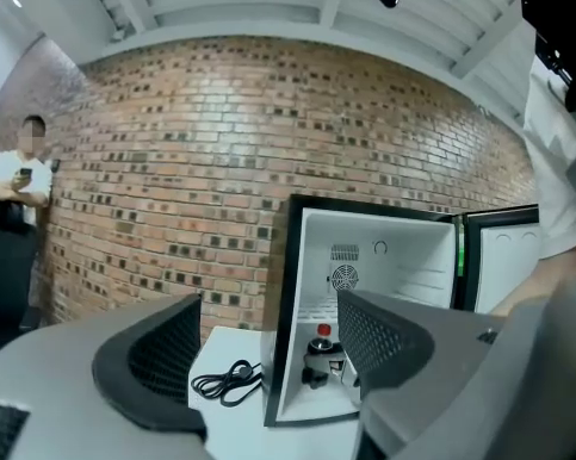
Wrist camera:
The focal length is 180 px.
I'd like the distance from the camera to the bottle at 321,356. Answer in cm. Number only.
Answer: 36.7
Quick one: depth of point 406,197, in cm? Number only.
Answer: 88.5
I'd like the distance from the camera to the fridge at 370,261. Answer in cm. Number only.
Answer: 54.5
Give me the depth of point 260,134. Answer in cm. Number only.
Answer: 79.5
Pick the farther one: point 242,237 or point 340,354.
Answer: point 242,237
Point 248,180 closer than 40 cm to the lens? (yes/no)
Answer: No.
For this image, determine the depth of point 322,312. Answer in cm. Number only.
Answer: 37.2
